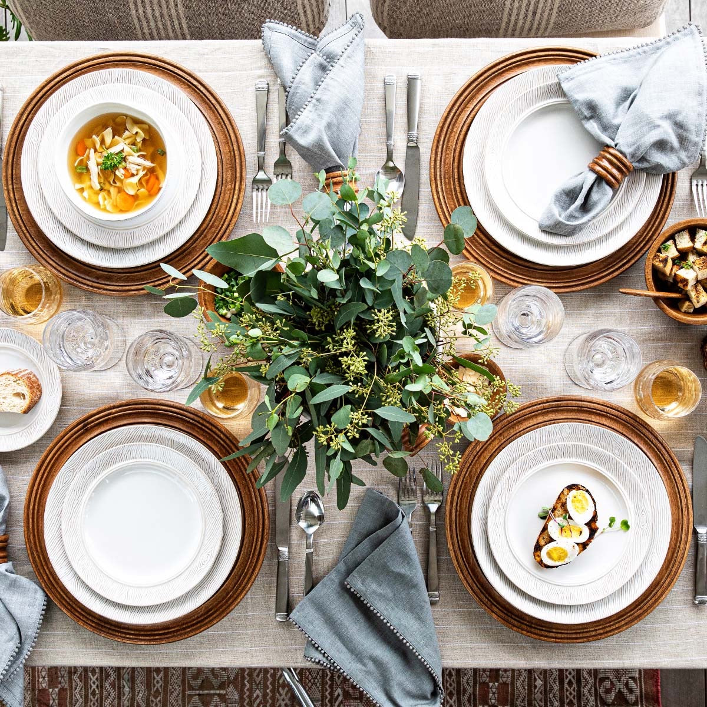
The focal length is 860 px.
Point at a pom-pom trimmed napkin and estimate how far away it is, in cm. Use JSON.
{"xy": [320, 89], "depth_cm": 117.9}
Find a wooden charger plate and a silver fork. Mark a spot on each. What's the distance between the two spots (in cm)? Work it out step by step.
Wooden charger plate: pixel (457, 193), depth: about 121.9 cm
Silver fork: pixel (432, 549), depth: about 123.2 cm
Gap across the image: about 50.9 cm
Depth gap = 123.2 - 121.9 = 1.3 cm
Straight-line distance = sqrt(gap across the image^2 + depth gap^2) = sqrt(50.9^2 + 1.3^2) = 50.9 cm
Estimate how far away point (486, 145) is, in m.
1.203
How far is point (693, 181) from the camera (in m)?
1.227
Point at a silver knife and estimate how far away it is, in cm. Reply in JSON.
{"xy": [411, 157], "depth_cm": 123.2}
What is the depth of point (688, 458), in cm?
123.6
